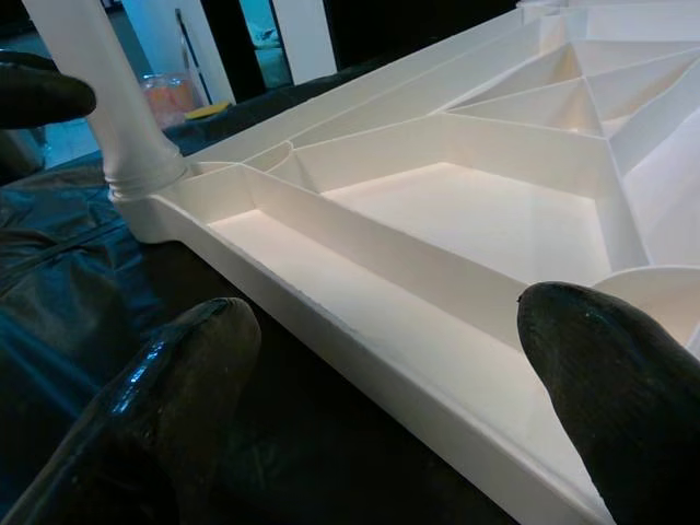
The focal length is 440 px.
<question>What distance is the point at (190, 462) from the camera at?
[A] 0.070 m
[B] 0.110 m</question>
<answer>A</answer>
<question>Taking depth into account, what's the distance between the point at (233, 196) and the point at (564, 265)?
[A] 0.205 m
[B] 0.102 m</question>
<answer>A</answer>
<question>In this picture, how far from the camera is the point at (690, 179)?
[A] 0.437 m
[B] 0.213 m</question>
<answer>B</answer>
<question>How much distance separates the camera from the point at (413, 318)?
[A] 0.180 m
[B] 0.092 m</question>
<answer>A</answer>
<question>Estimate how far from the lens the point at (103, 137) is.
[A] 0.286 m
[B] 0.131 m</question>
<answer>A</answer>
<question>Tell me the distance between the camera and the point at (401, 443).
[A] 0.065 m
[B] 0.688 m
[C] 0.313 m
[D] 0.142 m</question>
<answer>D</answer>
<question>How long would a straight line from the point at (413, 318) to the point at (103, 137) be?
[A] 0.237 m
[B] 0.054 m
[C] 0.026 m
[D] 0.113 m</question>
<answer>A</answer>
